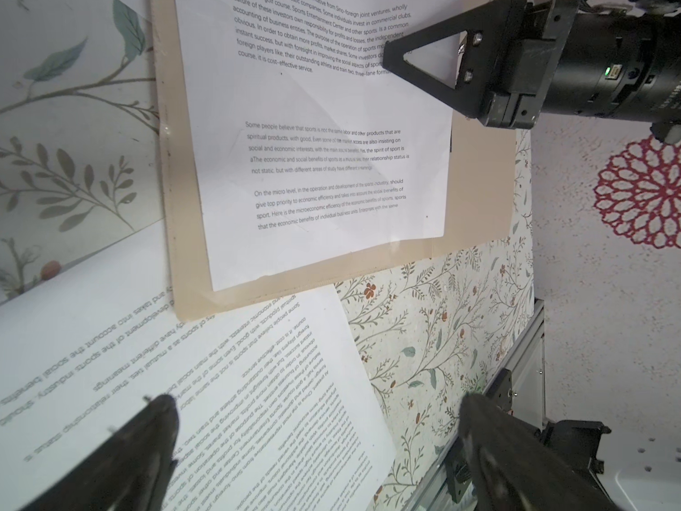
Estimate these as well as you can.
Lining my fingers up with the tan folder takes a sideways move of 21 cm right.
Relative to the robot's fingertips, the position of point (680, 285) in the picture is higher.
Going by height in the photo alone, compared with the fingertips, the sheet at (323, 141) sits higher.
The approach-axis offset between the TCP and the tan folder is 30 cm.
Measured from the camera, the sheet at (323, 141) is 22 cm away.
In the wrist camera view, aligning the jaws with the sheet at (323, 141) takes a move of 0 cm right and 5 cm up.
